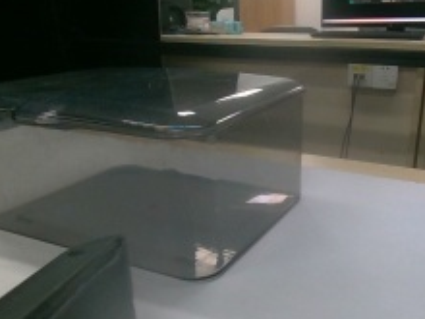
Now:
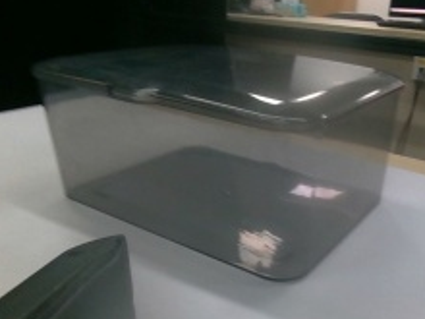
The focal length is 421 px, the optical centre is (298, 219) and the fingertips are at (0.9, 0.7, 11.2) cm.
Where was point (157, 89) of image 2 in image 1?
[56, 110]
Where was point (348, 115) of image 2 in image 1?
[245, 118]
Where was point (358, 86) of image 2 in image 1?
[262, 92]
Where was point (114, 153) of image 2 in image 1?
[30, 177]
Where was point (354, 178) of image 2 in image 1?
[265, 179]
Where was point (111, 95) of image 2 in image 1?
[16, 121]
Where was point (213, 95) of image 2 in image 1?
[113, 112]
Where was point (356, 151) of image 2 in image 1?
[261, 154]
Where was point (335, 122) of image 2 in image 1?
[230, 126]
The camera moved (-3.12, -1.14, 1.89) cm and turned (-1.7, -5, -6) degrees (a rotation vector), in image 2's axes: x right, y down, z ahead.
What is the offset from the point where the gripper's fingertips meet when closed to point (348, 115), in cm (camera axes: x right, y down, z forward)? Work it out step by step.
Match in image 1: (245, 118)
Lens distortion: small
Without the rotation = (245, 118) rotated by (1.7, 5, 6) degrees = (293, 102)
Parallax in x = 293 − 348 = -55 px
Pixels from centre = 293 − 298 = -5 px
Depth = (focal length × move right − pixels from centre × move ahead) ÷ parallax = (421 × (-3.12) − (-5) × 1.89) ÷ (-55) = (-1313.52 − (-9.45)) ÷ (-55) = -1304.07 ÷ (-55) = 23.7 cm
Right of the camera = (x − centre x) × depth ÷ focal length = (348 − 298) × 23.7 ÷ 421 = 2.8 cm
Down from the camera = (y − centre y) × depth ÷ focal length = (115 − 219) × 23.7 ÷ 421 = -5.9 cm
Offset = (right, down, depth) − fingertips = (2.8, -5.9, 23.7) − (0.9, 0.7, 11.2) = (1.9, -6.6, 12.5) cm
If I closed now, would that point be between the fingertips? no
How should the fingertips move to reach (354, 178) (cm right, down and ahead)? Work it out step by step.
Match in image 1: (265, 179)
Lens distortion: small
Without the rotation = (265, 179) rotated by (1.7, 5, 6) degrees = (307, 165)
Parallax in x = 307 − 354 = -47 px
Pixels from centre = 307 − 298 = 9 px
Depth = (focal length × move right − pixels from centre × move ahead) ÷ parallax = (421 × (-3.12) − 9 × 1.89) ÷ (-47) = (-1313.52 − 17.01) ÷ (-47) = -1330.53 ÷ (-47) = 28.3 cm
Right of the camera = (x − centre x) × depth ÷ focal length = (354 − 298) × 28.3 ÷ 421 = 3.8 cm
Down from the camera = (y − centre y) × depth ÷ focal length = (178 − 219) × 28.3 ÷ 421 = -2.8 cm
Offset = (right, down, depth) − fingertips = (3.8, -2.8, 28.3) − (0.9, 0.7, 11.2) = (2.9, -3.5, 17.1) cm
If I closed now, would that point be between the fingertips? no
